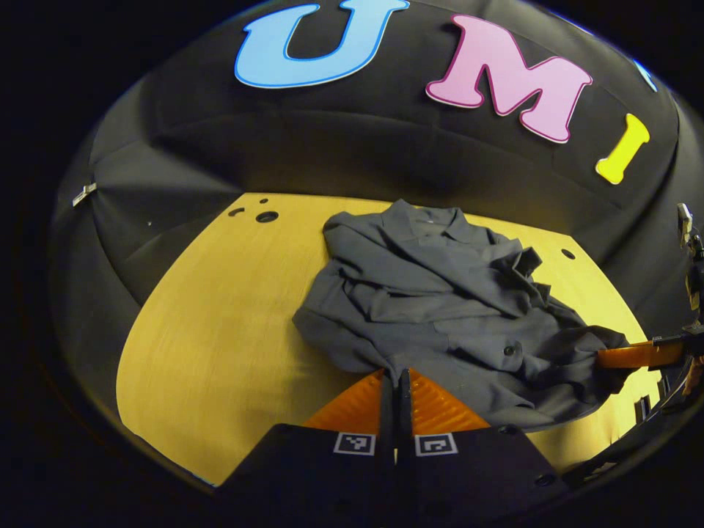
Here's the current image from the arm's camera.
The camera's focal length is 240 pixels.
Of the grey button-front shirt at [442, 308] and the spot at pixel [294, 146], the more distant from the viewpoint is the spot at pixel [294, 146].
The distance between the lens and the spot at pixel [397, 295] is 31.3 cm.
A straight line from the spot at pixel [558, 284] to the grey button-front shirt at [442, 308] would be 29.9 cm long.
The spot at pixel [258, 376] sits 23.0 cm from the camera.
Of the spot at pixel [428, 433] and the spot at pixel [375, 133], the one farther from the camera is the spot at pixel [375, 133].
The range from the camera to the spot at pixel [215, 304] is 30.7 cm.
The distance between the camera and the spot at pixel [558, 284] comes out to 34.0 cm.
